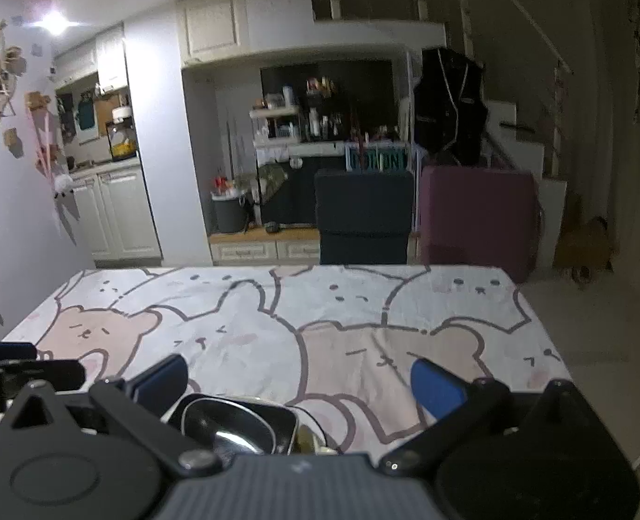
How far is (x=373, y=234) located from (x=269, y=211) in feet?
3.965

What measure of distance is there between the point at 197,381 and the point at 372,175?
3.358ft

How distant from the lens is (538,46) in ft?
5.380

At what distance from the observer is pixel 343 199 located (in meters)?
1.360

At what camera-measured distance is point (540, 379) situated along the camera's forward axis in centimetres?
44.0

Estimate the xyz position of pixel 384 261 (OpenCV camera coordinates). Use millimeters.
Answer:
(275, 4, 1452)

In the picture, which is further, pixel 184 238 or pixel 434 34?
pixel 184 238

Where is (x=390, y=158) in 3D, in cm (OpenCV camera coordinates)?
(45.4, -64.8, 212.7)

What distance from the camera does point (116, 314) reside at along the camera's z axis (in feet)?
2.231

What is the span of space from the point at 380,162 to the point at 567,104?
1.524 meters

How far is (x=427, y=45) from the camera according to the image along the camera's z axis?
1.733 metres

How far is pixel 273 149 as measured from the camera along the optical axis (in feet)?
7.365

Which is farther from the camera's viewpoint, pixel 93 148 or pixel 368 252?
pixel 93 148

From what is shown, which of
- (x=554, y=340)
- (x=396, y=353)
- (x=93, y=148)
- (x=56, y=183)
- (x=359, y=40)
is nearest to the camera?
(x=396, y=353)

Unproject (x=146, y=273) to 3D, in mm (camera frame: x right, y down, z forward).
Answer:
(-472, 34, 860)

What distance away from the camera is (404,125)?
2.165 m

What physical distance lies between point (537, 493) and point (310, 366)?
505 millimetres

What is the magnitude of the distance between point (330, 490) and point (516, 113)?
2.420 meters

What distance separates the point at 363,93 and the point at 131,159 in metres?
1.786

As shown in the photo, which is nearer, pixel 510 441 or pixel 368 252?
pixel 510 441

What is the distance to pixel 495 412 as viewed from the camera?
7.3cm

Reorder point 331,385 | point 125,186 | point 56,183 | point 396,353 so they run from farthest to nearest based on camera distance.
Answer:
1. point 125,186
2. point 56,183
3. point 396,353
4. point 331,385

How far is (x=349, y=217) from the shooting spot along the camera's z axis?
1395 millimetres
